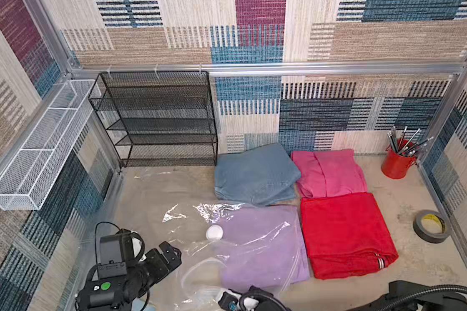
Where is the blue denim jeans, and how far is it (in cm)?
(265, 175), 111.6 cm
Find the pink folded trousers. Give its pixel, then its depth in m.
(322, 174), 1.097 m
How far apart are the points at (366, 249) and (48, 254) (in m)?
0.891
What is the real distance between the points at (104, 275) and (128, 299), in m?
0.079
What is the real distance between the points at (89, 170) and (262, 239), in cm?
65.8
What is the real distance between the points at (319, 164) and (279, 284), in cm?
47.6
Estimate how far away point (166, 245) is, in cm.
72.4
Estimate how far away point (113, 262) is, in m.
0.588
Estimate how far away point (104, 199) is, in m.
1.181
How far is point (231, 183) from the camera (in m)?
1.086
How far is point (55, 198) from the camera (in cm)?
89.2
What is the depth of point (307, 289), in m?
0.898
